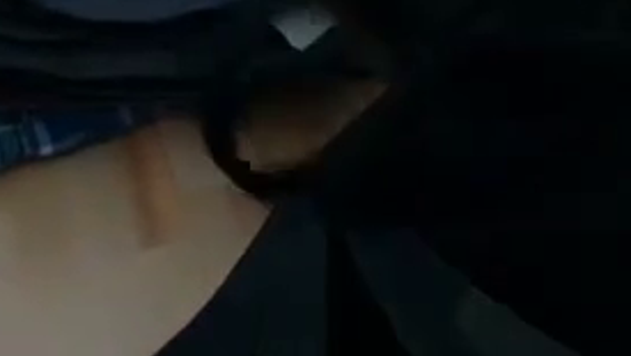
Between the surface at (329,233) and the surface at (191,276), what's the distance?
Looks like 0.233 m.
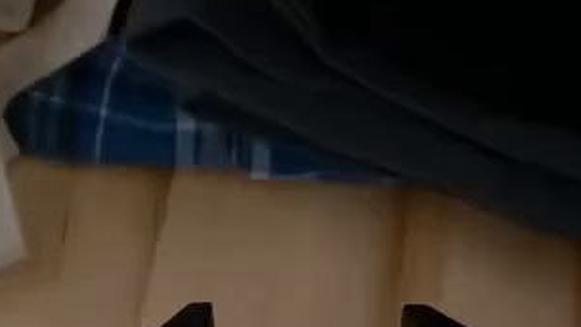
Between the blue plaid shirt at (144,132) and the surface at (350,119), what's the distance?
Looks like 0.067 m.
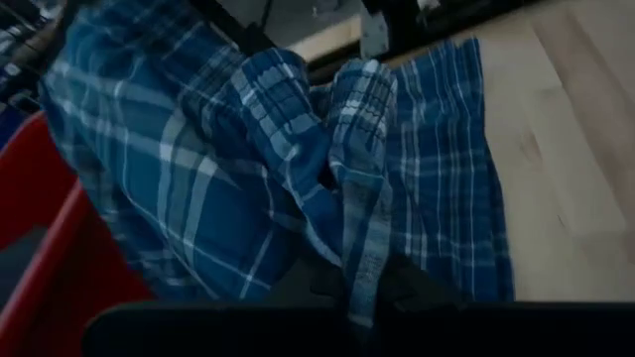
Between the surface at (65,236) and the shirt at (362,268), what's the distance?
Looks like 0.335 m.
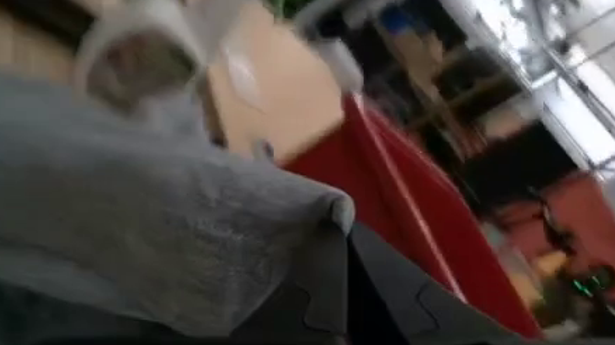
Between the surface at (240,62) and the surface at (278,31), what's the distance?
Looks like 0.381 m.
